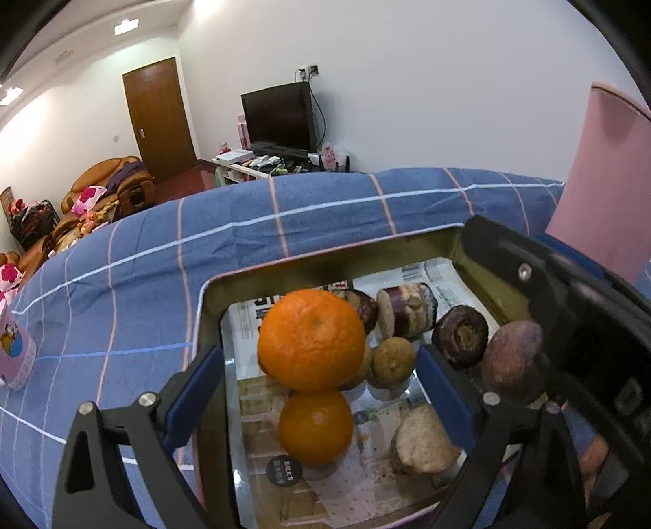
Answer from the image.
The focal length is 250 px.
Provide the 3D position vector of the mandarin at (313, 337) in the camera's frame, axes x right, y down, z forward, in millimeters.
(-2, 23, 94)
